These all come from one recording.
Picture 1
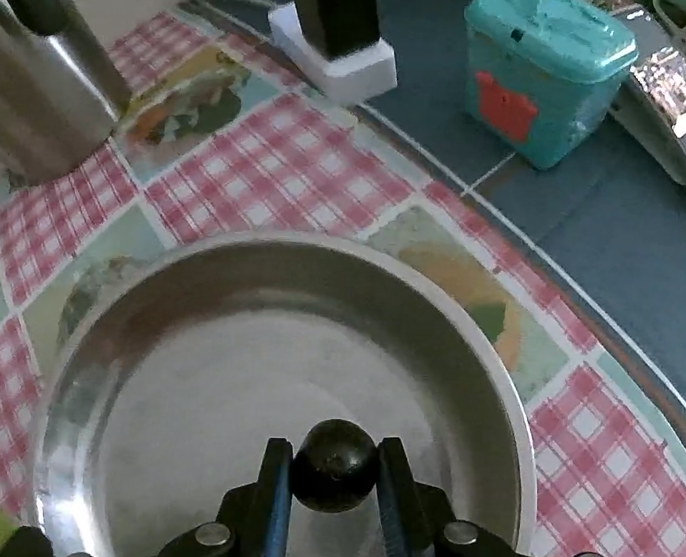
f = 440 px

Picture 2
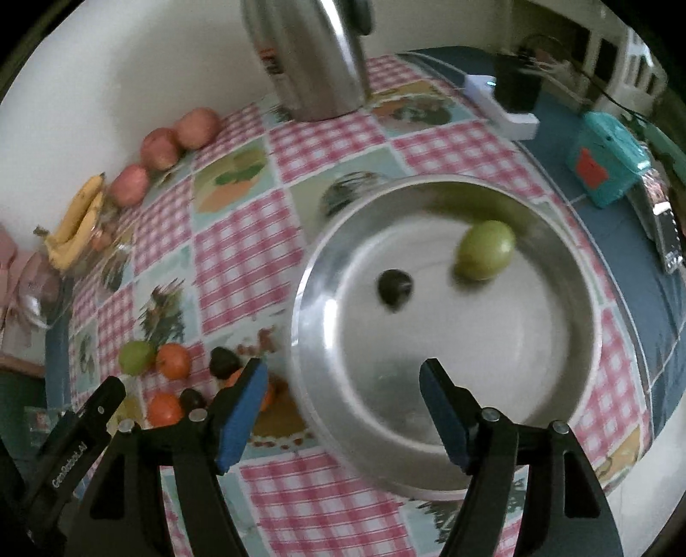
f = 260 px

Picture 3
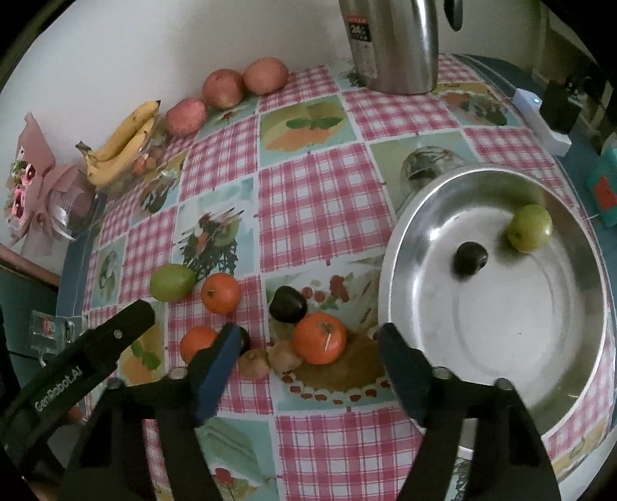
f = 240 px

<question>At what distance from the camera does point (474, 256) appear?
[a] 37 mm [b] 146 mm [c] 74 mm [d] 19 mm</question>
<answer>b</answer>
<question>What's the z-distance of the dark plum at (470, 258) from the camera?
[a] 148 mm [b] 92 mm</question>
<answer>a</answer>
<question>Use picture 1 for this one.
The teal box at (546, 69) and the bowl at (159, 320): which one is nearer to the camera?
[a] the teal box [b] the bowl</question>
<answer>a</answer>
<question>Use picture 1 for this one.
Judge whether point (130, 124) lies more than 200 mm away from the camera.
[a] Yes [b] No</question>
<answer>a</answer>
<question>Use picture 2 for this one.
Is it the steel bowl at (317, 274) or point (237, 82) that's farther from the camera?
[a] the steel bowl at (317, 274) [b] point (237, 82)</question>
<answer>b</answer>
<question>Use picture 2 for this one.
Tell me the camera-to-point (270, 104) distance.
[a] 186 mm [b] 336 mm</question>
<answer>b</answer>
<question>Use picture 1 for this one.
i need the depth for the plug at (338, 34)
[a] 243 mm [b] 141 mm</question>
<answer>a</answer>
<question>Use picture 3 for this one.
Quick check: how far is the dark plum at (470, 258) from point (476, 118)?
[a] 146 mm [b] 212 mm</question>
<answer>b</answer>
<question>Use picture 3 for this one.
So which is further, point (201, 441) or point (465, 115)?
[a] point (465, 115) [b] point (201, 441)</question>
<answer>a</answer>
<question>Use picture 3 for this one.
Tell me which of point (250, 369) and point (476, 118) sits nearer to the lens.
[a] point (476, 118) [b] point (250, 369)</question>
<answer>b</answer>
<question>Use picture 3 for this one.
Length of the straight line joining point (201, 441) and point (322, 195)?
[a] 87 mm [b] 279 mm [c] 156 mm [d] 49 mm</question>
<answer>b</answer>
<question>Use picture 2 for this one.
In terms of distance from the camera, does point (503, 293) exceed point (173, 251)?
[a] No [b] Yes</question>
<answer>a</answer>
